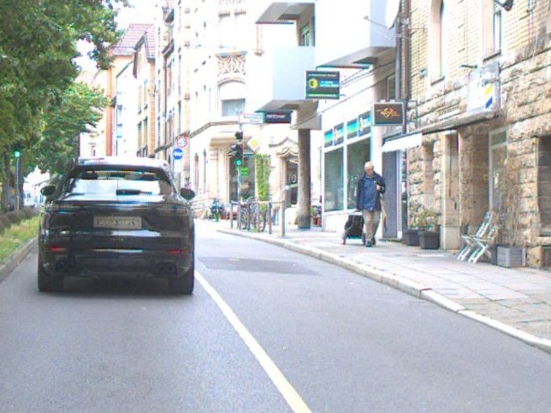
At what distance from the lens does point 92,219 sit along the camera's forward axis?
53.1ft

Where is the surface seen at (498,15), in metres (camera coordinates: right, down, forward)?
(4.09, -3.36, 25.76)

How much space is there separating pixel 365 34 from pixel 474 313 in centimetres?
1586

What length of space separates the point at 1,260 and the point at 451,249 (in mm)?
10991

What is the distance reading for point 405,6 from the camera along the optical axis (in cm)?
3164

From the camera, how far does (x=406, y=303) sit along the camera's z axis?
18.1 m

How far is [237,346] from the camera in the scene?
40.1 ft

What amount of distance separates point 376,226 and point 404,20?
456cm

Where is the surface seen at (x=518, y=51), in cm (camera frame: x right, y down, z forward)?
(406, -248, 2348)

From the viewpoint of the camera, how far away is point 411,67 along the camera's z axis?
31597mm

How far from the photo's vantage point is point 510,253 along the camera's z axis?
22.8 metres

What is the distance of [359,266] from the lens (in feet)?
79.5

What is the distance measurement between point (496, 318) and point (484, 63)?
10578 mm

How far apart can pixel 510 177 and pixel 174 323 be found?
35.4ft

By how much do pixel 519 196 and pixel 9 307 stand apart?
1074 cm

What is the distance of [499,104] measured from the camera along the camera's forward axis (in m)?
23.3

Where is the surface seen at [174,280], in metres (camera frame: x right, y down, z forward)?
(-1.23, 0.85, 16.67)

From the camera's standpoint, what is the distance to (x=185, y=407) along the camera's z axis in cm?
914
